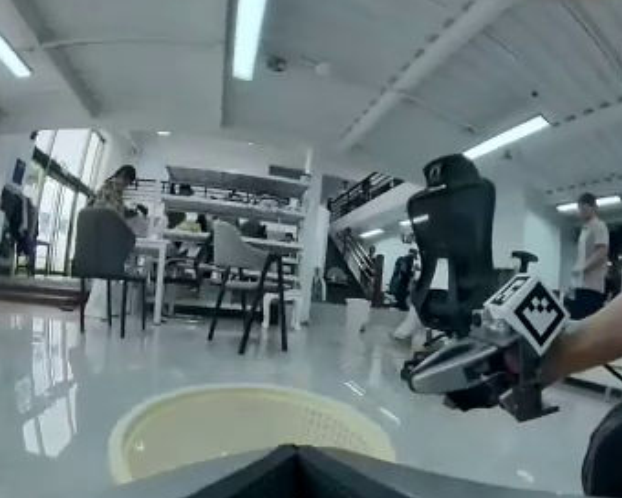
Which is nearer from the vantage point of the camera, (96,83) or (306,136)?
(96,83)

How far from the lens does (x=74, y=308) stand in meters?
2.475

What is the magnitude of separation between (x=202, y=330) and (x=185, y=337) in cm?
39.7

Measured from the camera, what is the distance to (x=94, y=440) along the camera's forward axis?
1.496 feet

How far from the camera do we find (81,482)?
30.8 cm

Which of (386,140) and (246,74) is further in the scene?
(386,140)

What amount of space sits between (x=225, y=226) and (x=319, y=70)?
6.729ft

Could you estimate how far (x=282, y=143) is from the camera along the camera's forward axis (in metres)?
4.309

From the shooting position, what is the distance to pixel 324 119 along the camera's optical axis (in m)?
3.979

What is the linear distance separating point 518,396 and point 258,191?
13.113ft

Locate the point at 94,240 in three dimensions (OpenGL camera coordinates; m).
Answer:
(-1.352, 0.110, -1.480)

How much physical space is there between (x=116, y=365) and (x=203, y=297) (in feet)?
7.288

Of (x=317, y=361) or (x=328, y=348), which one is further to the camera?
(x=328, y=348)

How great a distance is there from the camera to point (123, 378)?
2.928ft

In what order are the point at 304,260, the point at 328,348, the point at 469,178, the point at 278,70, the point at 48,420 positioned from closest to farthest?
the point at 48,420 → the point at 469,178 → the point at 328,348 → the point at 278,70 → the point at 304,260

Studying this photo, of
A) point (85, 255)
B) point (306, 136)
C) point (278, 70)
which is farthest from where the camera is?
point (306, 136)

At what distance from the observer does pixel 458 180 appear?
129.0 centimetres

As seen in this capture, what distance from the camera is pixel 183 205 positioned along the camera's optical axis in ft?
11.196

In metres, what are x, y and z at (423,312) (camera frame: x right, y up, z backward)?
(0.586, -0.309, -1.357)

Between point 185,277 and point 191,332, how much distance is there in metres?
0.860

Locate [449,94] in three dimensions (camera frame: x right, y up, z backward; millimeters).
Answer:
(1636, 1902, -3088)

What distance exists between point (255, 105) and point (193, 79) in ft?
2.923

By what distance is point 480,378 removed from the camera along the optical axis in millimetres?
253
